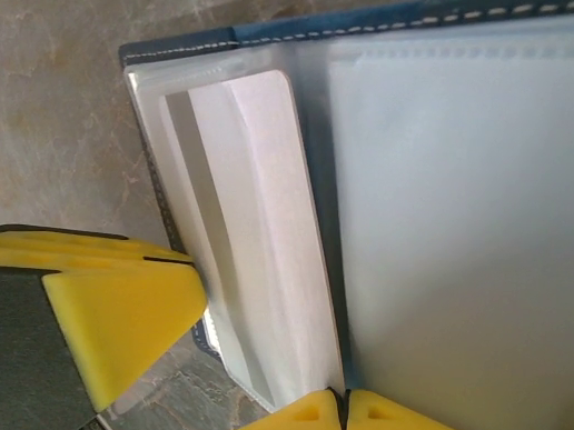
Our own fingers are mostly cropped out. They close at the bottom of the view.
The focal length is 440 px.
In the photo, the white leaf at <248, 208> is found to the left of the gripper.
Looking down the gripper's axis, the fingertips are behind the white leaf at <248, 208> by 0.023 m.
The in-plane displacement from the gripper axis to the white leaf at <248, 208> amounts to 0.022 m left and 0.038 m up.
